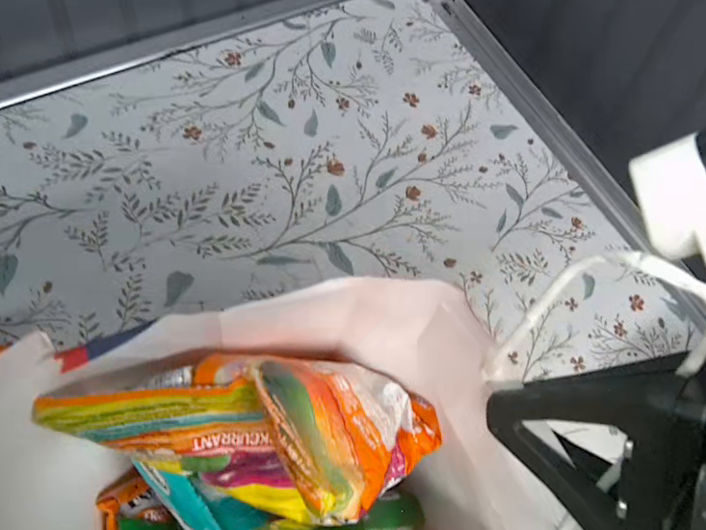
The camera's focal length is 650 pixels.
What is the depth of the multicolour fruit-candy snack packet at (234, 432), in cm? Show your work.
Real span ≈ 5.1 cm
Edge pixels: (213, 490), (262, 357)
Apparent span = √((262 - 213)² + (490 - 357)²) = 142 px
Distance from the camera = focal length × real span / apparent span = 650 × 5.1 / 142 = 23.3 cm
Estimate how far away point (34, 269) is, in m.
0.485
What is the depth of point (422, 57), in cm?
69.2
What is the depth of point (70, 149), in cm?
53.6
